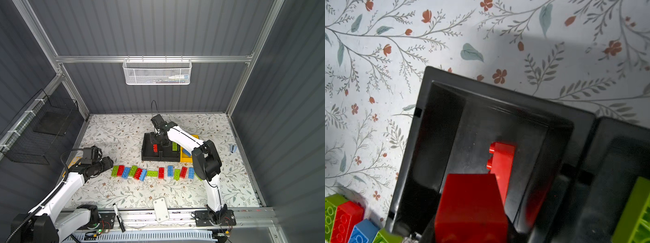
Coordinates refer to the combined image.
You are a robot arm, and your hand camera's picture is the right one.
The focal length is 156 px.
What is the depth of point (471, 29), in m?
0.187
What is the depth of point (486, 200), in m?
0.081
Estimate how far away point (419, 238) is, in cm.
7.3
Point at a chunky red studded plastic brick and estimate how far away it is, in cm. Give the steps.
Pixel: (471, 209)
Edge pixels: (434, 225), (507, 225)
Apparent size = 507 - 434 = 73 px
Physical size ~ 3.2 cm
Distance = focal length * physical size / apparent size = 156 * 3.2 / 73 = 6.8 cm
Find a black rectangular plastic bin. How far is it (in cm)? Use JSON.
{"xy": [424, 133], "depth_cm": 13.1}
